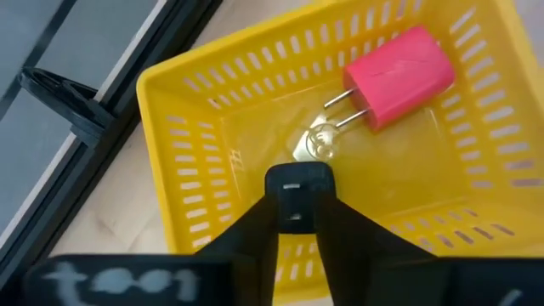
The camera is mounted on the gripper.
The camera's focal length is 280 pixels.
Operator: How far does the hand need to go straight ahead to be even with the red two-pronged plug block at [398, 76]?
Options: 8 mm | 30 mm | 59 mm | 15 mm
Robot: 30 mm
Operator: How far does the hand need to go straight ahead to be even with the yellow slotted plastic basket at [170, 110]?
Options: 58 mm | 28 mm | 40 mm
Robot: 40 mm
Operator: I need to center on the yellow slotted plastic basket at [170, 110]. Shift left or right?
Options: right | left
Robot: left
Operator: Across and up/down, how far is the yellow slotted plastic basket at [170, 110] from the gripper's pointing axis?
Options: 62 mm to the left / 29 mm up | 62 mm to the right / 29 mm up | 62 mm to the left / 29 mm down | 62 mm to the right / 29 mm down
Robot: 62 mm to the left / 29 mm up
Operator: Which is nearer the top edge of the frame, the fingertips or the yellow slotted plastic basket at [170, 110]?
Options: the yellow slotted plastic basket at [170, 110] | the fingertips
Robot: the yellow slotted plastic basket at [170, 110]
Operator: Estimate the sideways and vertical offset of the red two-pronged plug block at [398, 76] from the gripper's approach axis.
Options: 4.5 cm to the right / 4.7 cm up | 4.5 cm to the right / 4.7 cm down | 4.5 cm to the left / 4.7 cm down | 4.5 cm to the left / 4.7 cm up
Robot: 4.5 cm to the right / 4.7 cm up
